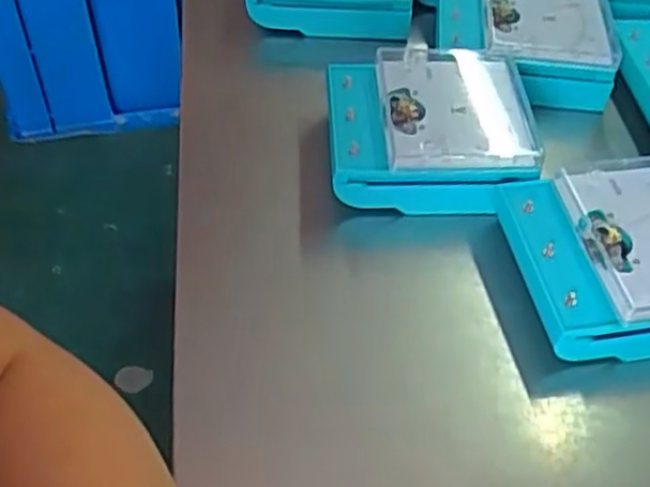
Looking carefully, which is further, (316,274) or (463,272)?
(316,274)

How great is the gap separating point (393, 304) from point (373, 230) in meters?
0.044

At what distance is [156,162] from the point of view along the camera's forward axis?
1499 millimetres

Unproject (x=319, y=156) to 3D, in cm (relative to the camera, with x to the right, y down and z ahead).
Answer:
(-0.3, -5.3, 47.4)

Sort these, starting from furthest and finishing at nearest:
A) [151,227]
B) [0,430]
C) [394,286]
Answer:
[151,227], [394,286], [0,430]

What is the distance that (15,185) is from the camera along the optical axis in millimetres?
1566

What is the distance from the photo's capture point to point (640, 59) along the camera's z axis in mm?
490

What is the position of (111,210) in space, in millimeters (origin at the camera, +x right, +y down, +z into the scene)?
(-398, -62, 1473)

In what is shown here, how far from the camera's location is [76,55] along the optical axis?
4.877 ft

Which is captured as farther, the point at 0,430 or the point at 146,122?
the point at 146,122

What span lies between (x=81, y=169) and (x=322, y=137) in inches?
45.84

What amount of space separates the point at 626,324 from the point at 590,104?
197mm

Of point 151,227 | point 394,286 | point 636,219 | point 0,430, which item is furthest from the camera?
point 151,227

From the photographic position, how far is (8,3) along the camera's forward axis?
137.3 cm

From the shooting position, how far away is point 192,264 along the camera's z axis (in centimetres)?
46.3

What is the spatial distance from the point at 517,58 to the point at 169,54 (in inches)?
42.60

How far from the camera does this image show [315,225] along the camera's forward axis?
45.8 centimetres

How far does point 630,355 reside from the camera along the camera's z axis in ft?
1.225

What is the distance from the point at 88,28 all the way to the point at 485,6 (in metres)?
1.129

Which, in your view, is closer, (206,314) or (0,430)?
(0,430)

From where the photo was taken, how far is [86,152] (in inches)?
60.80

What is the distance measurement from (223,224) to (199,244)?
0.72 inches

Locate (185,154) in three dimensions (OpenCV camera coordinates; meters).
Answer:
(-0.086, -0.055, 0.486)
